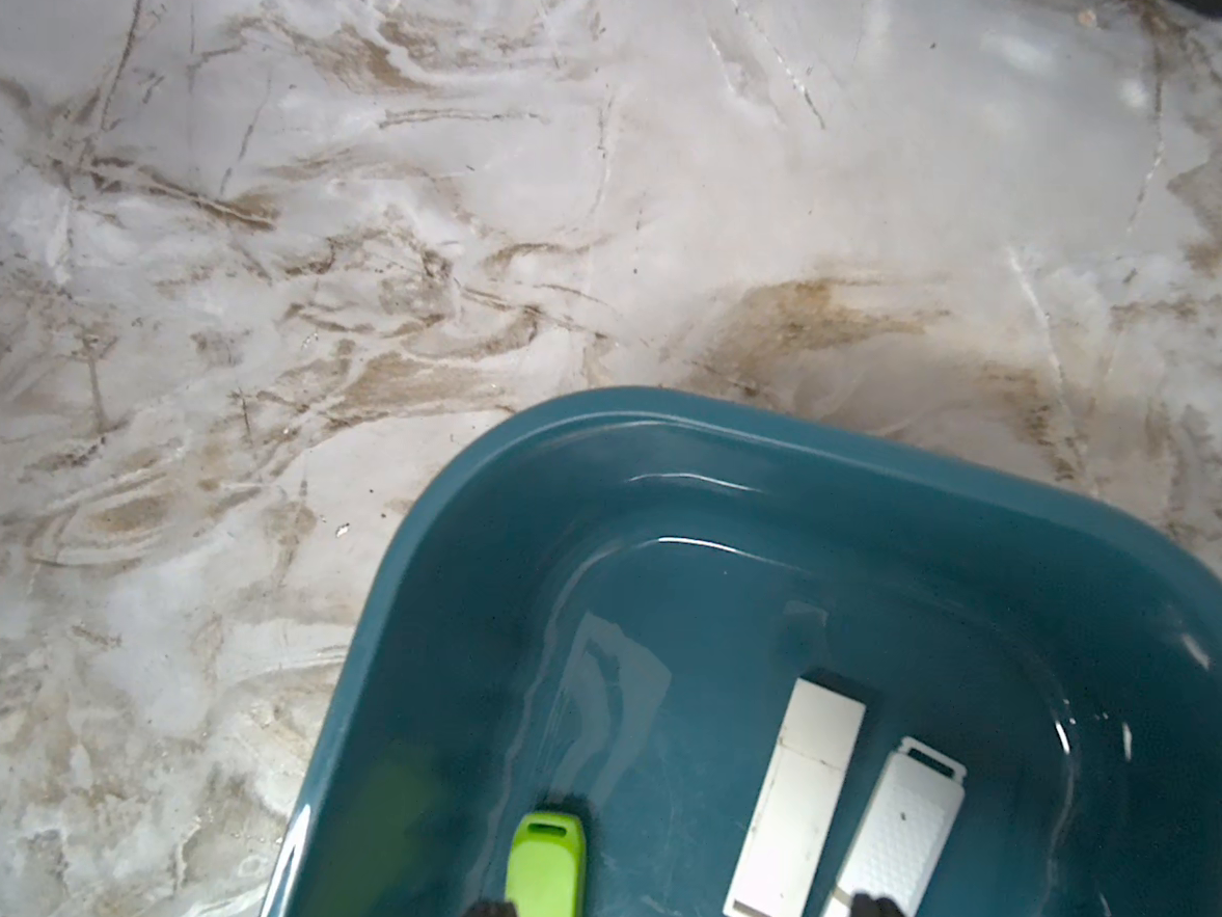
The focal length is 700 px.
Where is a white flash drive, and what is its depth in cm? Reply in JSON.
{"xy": [919, 793], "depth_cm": 16.4}
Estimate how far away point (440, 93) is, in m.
0.22
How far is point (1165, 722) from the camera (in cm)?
13.3
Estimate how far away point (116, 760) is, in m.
0.21
